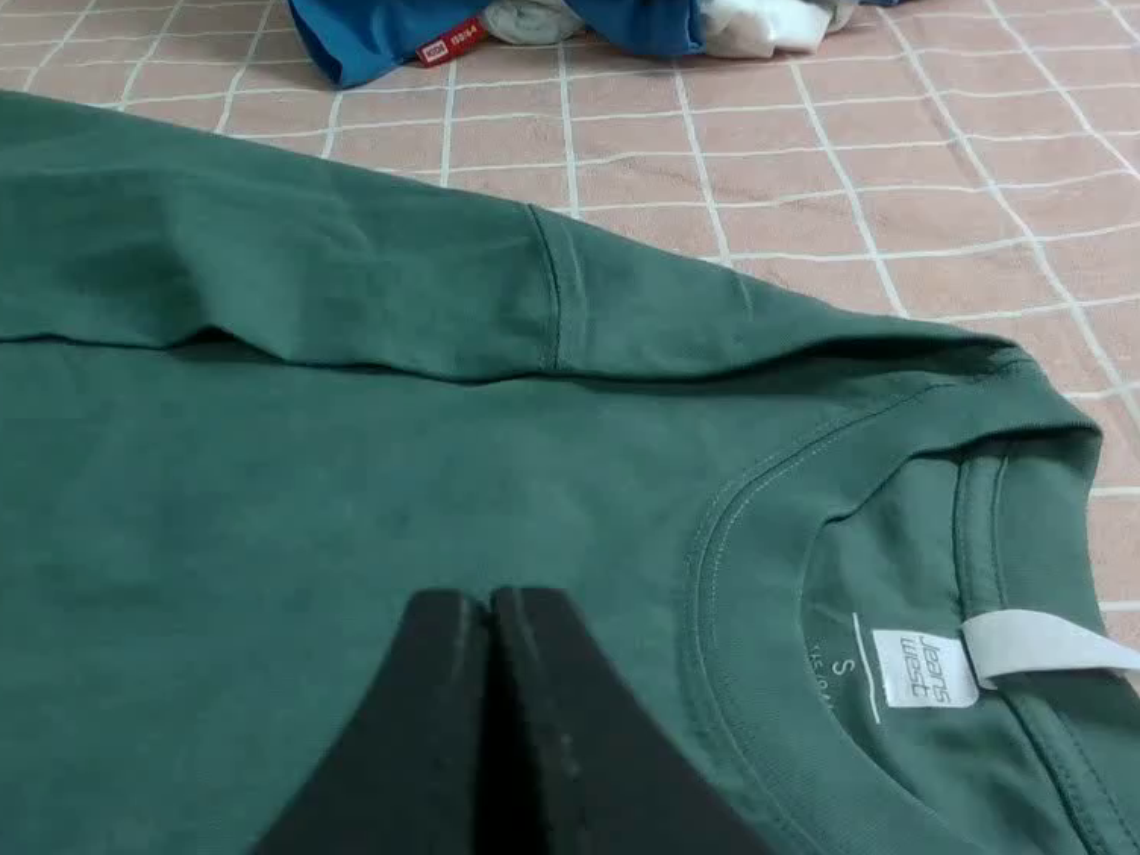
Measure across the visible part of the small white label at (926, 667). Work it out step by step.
Actual size ≈ 2.0 cm
Endpoints: (879, 669), (970, 667)
Size in pixels = √((970 - 879)² + (669 - 667)²) = 91 px
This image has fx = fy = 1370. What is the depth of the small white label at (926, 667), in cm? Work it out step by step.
Distance from the camera = focal length × actual size / size in pixels = 1370 × 2.0 / 91 = 30.1 cm
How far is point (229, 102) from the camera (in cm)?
59.2
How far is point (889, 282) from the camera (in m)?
0.437
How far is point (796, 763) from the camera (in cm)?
28.6
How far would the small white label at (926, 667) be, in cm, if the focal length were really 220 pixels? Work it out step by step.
Distance from the camera = focal length × actual size / size in pixels = 220 × 2.0 / 91 = 4.8 cm
